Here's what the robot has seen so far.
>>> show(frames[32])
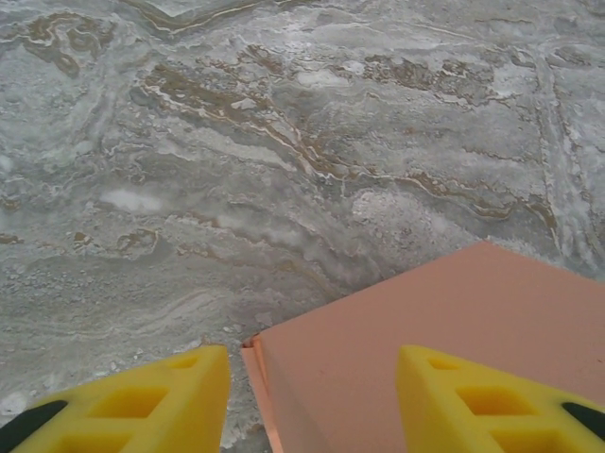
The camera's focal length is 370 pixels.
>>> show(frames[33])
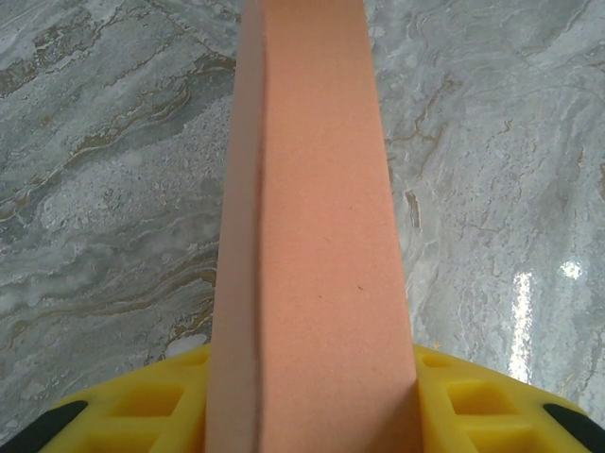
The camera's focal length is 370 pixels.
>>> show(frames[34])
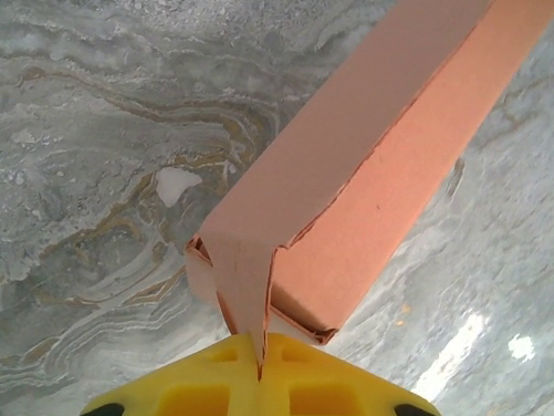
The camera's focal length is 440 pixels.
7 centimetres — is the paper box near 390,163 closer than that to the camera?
No
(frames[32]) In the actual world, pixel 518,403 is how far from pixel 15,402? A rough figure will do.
The distance is about 22 centimetres.
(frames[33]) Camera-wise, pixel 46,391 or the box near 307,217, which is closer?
It's the box near 307,217.
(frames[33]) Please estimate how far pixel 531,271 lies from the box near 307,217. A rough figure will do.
My estimate is 18 centimetres.
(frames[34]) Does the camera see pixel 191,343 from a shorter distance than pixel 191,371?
No
